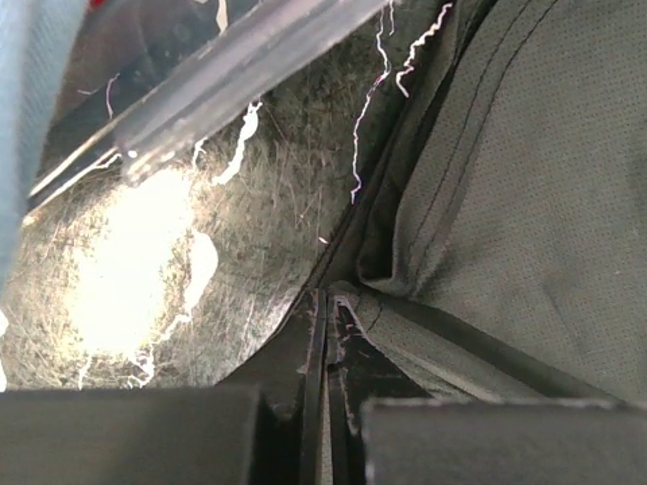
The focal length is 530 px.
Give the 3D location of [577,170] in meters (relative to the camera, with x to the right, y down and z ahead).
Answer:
(0.077, -0.022, 0.156)

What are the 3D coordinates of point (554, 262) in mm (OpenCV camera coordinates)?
(74, 6, 165)

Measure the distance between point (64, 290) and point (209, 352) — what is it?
0.050 m

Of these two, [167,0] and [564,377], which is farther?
[564,377]

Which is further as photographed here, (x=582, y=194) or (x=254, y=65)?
(x=582, y=194)

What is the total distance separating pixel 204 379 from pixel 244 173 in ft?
0.238

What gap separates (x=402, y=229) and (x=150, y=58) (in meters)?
0.085

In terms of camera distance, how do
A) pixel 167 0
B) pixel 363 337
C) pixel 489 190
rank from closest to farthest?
pixel 363 337, pixel 167 0, pixel 489 190

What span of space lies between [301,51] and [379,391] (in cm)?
8.4

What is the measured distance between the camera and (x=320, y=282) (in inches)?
6.61

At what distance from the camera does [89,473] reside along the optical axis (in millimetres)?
32

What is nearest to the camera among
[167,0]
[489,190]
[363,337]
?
[363,337]

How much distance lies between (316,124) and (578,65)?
0.077 metres

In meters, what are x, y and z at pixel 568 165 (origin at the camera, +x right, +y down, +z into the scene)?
(0.074, -0.023, 0.156)

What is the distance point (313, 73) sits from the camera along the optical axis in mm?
149

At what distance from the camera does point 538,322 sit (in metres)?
0.171

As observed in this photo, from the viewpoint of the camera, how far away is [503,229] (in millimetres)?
161

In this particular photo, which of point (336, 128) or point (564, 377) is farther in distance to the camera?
point (564, 377)

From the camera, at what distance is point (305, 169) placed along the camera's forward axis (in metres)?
0.157

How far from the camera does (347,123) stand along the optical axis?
0.503 ft

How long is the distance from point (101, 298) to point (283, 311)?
58 mm

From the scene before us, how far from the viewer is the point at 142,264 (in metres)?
0.166

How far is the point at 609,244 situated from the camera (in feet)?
0.537
